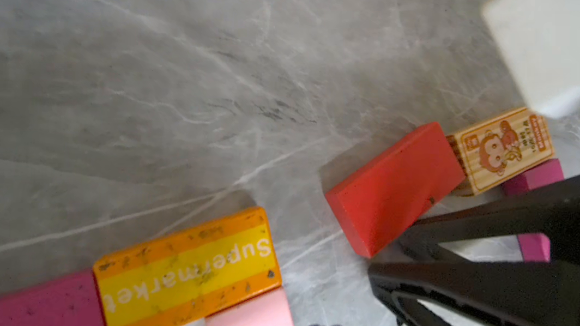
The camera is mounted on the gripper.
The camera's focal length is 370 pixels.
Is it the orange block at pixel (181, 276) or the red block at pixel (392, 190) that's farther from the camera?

The red block.

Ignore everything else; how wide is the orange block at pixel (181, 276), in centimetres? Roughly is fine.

3 centimetres.

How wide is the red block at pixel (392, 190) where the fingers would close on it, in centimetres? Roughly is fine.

3 centimetres.

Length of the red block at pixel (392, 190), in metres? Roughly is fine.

0.06 metres.

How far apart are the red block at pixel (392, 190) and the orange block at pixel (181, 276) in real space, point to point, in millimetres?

88 millimetres.

